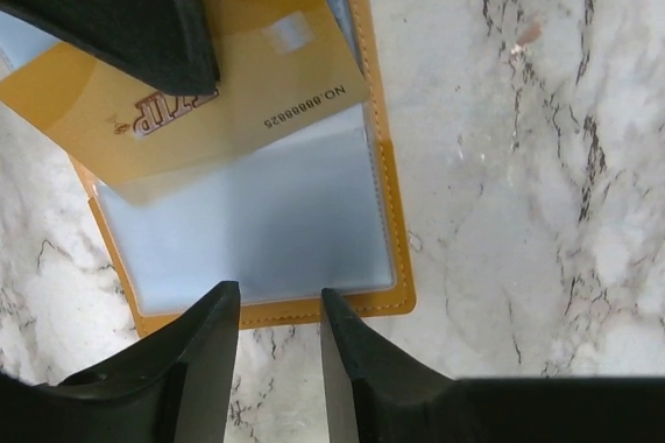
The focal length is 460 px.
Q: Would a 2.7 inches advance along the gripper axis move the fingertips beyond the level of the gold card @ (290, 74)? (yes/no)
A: Yes.
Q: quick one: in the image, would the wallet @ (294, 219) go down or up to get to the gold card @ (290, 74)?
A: Up.
